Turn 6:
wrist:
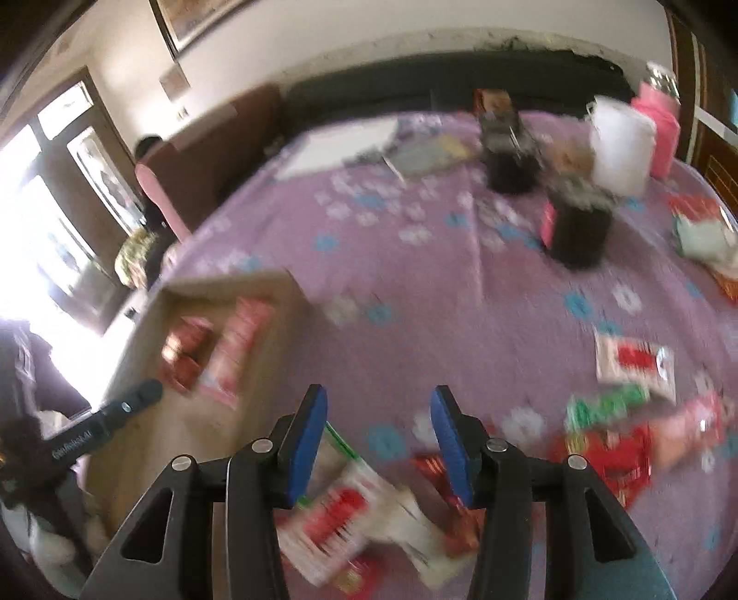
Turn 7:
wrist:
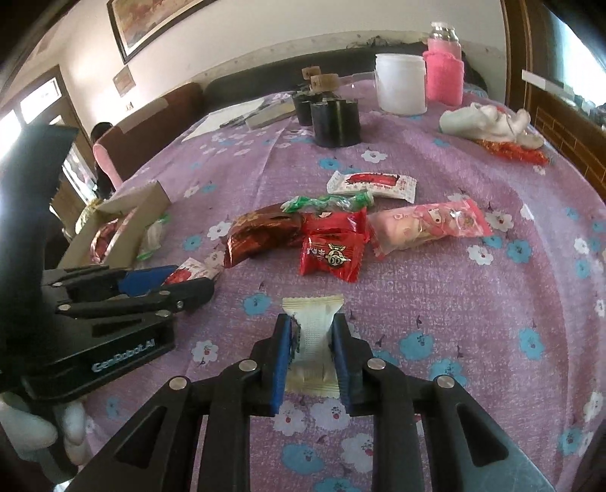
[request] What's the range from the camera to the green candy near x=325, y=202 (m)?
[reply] 0.170 meters.
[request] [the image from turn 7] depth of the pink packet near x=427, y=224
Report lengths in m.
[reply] 0.137 meters.
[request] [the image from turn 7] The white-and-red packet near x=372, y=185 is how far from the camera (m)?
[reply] 0.179 meters.
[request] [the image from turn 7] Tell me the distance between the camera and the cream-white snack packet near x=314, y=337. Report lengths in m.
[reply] 0.107 meters.
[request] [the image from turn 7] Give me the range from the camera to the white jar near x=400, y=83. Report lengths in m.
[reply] 0.256 meters.
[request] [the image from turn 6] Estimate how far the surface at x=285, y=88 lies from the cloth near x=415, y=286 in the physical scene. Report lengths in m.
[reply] 1.794 meters.
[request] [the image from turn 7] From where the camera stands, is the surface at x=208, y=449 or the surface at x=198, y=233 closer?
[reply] The surface at x=208, y=449.
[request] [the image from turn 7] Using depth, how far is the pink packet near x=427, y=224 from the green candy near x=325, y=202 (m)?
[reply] 0.076 meters.
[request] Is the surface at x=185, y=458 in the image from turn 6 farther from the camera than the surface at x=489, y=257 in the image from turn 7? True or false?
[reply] False.
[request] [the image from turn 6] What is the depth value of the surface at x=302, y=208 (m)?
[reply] 0.323 meters.
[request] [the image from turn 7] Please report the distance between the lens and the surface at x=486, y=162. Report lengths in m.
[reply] 0.180 meters.
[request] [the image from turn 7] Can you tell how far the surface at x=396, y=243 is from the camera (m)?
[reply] 0.141 meters.
